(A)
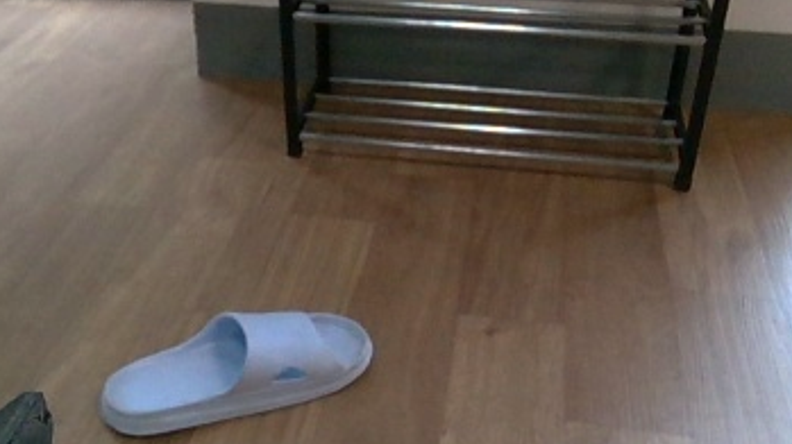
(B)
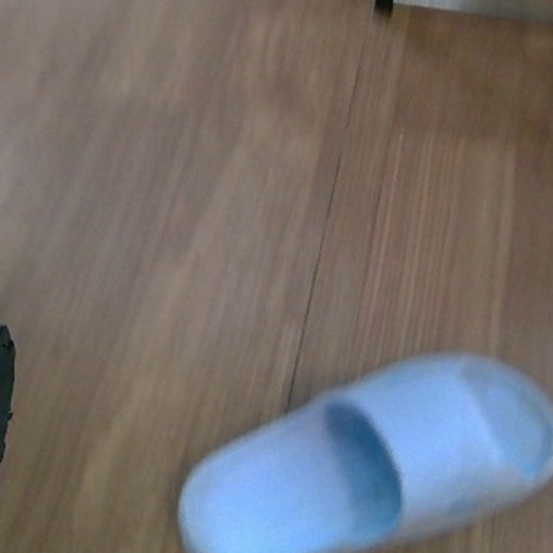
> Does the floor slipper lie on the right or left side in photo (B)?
Right
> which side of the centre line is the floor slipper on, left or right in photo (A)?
Left
